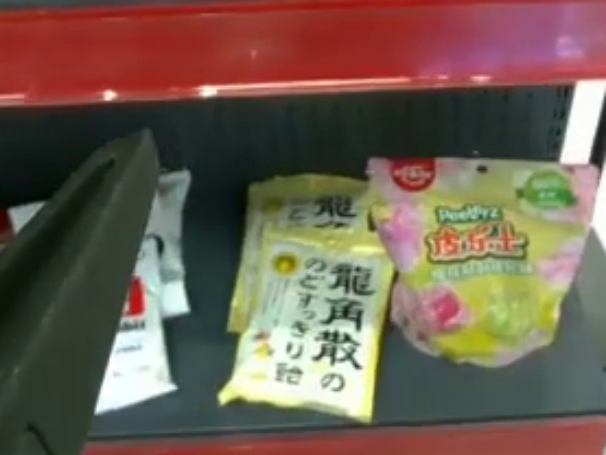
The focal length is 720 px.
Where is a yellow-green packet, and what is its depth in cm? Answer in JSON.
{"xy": [320, 311], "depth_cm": 66.1}
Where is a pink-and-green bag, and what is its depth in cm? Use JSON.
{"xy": [484, 259], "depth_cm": 58.3}
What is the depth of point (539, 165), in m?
0.53
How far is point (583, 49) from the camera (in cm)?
30.9
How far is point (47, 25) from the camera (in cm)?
29.3
